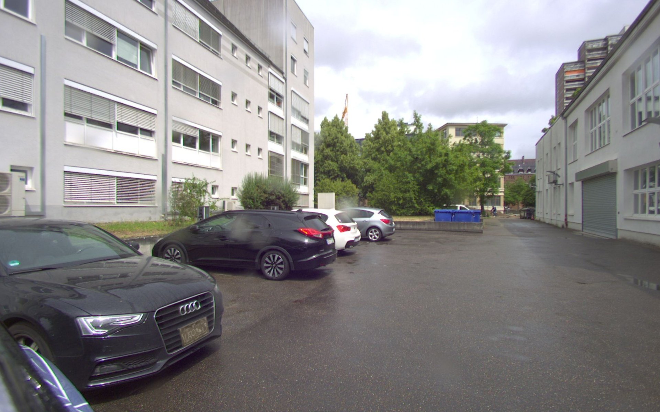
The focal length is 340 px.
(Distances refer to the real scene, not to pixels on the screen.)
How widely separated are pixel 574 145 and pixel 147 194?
29492 millimetres

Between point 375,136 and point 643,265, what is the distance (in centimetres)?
3935

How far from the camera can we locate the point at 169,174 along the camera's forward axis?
17.2 metres

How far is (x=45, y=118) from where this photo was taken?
1179 cm

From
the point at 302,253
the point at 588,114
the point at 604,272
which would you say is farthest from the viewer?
the point at 588,114

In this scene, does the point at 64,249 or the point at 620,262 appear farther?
the point at 620,262

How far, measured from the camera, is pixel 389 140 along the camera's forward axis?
44.4 m

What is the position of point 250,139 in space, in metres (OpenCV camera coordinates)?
(-5.31, -4.57, 24.59)

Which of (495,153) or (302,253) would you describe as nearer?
(302,253)

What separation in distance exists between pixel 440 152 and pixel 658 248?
16087 mm

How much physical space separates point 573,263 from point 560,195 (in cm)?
2337

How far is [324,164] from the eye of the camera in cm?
4425

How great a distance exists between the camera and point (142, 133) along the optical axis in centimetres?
1702

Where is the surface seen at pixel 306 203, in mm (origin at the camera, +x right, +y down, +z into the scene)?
(-1828, -181, 34480)

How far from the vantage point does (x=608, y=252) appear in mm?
11220

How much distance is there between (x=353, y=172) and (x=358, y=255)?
3461 centimetres

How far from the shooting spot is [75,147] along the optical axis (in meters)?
12.7

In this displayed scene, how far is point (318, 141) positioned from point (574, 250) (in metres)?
36.4

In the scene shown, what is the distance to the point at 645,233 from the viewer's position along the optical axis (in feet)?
45.3

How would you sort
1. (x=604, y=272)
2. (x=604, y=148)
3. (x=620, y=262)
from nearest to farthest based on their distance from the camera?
(x=604, y=272) < (x=620, y=262) < (x=604, y=148)

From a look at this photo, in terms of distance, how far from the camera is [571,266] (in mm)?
8770

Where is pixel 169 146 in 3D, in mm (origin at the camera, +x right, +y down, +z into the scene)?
(-7768, -2836, 17195)

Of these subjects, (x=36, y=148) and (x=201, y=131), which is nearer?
(x=36, y=148)
